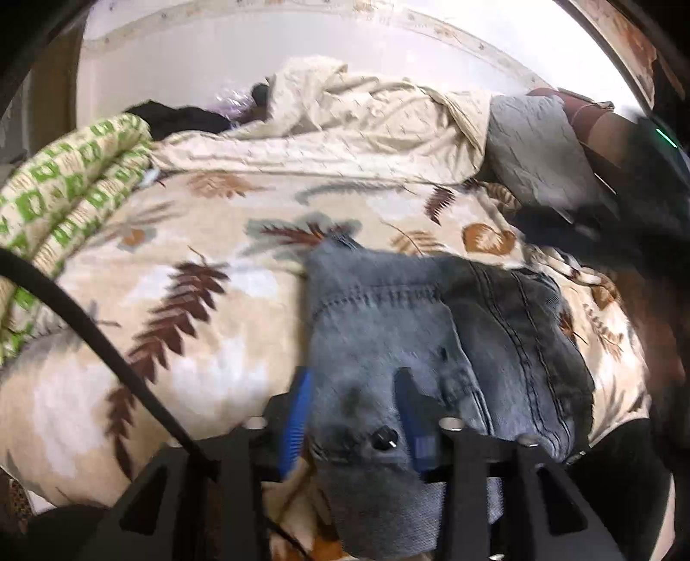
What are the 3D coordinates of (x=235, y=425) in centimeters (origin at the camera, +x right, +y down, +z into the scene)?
(-7.3, 7.7, 14.4)

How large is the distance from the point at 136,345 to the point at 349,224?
295mm

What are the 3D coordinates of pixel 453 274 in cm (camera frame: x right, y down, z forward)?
(8.2, -2.3, 20.0)

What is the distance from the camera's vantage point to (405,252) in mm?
334

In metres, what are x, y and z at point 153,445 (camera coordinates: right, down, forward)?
(-0.126, 0.091, 0.116)

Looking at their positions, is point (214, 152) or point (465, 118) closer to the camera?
point (214, 152)

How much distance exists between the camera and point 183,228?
273 mm

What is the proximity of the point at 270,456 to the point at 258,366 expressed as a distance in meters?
0.12

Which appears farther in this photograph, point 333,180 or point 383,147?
point 383,147

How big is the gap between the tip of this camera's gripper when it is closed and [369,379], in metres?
0.03

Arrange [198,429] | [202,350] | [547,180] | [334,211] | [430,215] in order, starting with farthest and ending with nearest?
1. [547,180]
2. [430,215]
3. [334,211]
4. [202,350]
5. [198,429]

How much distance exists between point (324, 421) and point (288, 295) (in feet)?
0.39

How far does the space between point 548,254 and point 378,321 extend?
0.49m

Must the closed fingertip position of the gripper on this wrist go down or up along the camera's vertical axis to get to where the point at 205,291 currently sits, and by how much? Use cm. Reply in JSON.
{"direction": "up", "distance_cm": 4.5}

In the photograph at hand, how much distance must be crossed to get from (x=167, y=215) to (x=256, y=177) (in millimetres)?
183

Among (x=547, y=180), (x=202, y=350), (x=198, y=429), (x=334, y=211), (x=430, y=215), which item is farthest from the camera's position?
(x=547, y=180)

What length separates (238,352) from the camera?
180 mm

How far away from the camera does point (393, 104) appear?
544 mm

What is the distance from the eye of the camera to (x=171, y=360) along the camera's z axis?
0.523 ft

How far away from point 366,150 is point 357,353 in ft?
1.77

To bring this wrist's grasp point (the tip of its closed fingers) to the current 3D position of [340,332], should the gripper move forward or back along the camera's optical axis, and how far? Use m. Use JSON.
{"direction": "forward", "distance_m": 0.049}

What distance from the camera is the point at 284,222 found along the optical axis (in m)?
0.33

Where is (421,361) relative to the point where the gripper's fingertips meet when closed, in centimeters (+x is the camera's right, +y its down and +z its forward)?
(4.8, 0.5, 4.1)

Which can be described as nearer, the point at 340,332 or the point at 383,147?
the point at 340,332

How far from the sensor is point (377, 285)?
197mm

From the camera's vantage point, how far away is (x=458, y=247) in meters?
0.39

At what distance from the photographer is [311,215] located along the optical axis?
0.35 m
